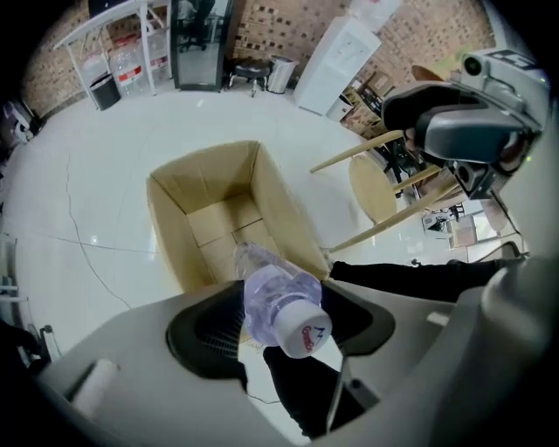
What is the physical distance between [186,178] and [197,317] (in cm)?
31.8

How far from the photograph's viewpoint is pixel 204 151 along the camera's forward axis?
233 millimetres

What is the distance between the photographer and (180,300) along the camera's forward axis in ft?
0.169

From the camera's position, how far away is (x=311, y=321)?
0.201 feet

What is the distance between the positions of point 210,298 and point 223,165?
31.4 centimetres

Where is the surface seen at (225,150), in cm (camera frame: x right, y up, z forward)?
(-13.1, 15.2, 26.1)

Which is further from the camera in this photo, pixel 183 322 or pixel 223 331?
pixel 223 331

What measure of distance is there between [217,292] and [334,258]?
0.670 metres

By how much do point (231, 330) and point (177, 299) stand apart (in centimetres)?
4.0

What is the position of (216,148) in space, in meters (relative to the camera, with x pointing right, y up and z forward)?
(-0.145, 0.149, 0.243)

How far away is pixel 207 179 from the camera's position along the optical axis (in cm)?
30.4

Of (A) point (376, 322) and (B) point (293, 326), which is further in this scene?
(B) point (293, 326)

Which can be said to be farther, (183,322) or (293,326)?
(293,326)

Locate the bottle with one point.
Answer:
[263,292]

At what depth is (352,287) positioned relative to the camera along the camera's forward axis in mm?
72

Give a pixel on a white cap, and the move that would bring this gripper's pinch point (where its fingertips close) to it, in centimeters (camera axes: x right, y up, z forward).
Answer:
[301, 329], offset (0.1, -0.7, -5.1)

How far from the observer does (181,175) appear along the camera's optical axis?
0.790 ft

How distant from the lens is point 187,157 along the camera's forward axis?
0.716 feet

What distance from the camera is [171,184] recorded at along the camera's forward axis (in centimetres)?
24.3
